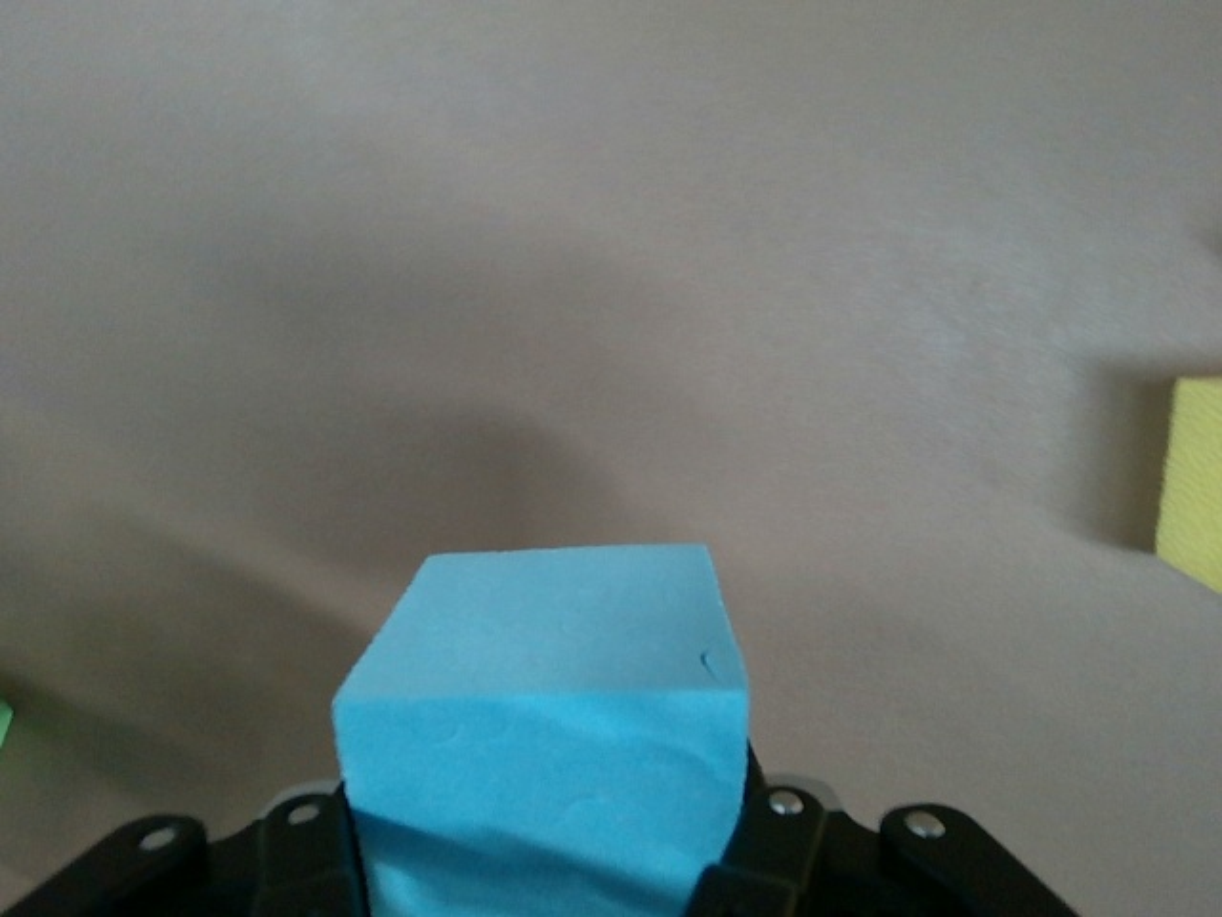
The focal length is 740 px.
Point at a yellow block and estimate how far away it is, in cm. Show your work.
Location: (1190, 516)
Edges: (1188, 379), (1188, 574)
Size in the image = 574 − 379 = 195 px
Real size ≈ 6.0 cm
Distance = focal length × real size / size in the image = 740 × 6.0 / 195 = 22.8 cm
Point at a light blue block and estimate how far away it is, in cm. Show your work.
Location: (541, 717)
Edges: (337, 730), (745, 730)
Size in the image = 745 − 337 = 408 px
Real size ≈ 5.8 cm
Distance = focal length × real size / size in the image = 740 × 5.8 / 408 = 10.5 cm
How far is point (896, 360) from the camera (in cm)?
23.9
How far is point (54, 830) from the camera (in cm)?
32.3
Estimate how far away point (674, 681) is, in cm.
10.2
